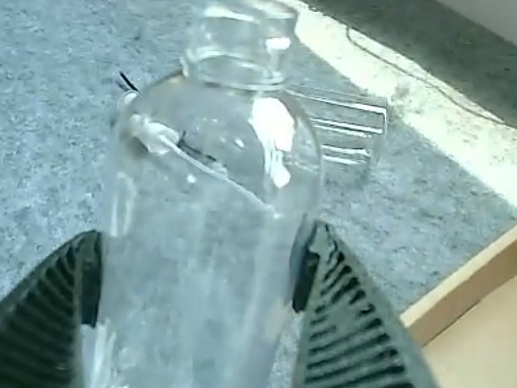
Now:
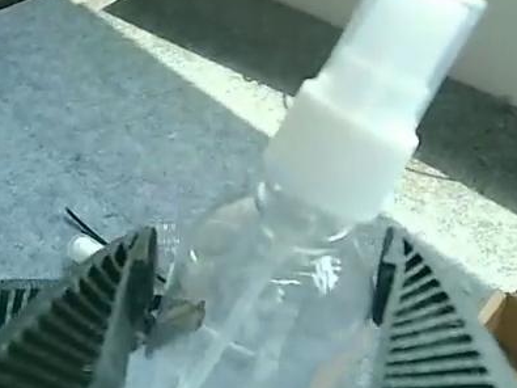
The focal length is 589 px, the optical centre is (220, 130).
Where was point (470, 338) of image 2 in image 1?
on the gripper
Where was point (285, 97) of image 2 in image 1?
[349, 30]
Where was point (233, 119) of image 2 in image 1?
[294, 37]
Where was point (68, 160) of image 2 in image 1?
[127, 38]
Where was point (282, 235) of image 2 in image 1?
moved
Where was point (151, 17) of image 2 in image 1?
out of view
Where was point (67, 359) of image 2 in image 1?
on the gripper
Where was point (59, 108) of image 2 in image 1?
out of view
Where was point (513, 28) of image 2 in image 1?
out of view
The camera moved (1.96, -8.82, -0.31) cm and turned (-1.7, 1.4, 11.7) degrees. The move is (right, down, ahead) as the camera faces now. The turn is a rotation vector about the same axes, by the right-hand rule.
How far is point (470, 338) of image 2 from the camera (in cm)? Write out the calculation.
Same point in image 1: it moves with the camera, so can't triangulate
Depth by eye ≈ 8.8 cm
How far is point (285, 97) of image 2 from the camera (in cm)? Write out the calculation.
Same point in image 1: (349, 30)
Lens distortion: small
Without the rotation = (349, 30) rotated by (1.7, -1.4, -11.7) degrees = (310, -10)
Disparity in y = -10 − 97 = -107 px
Pixels from centre = -10 − 130 = -140 px
Depth = (focal length × move down − pixels from centre × move ahead) / disparity = (589 × (-8.82) − (-140) × (-0.31)) / (-107) = (-5194.98 − 43.4) / (-107) = -5238.38 / (-107) = 49.0 cm
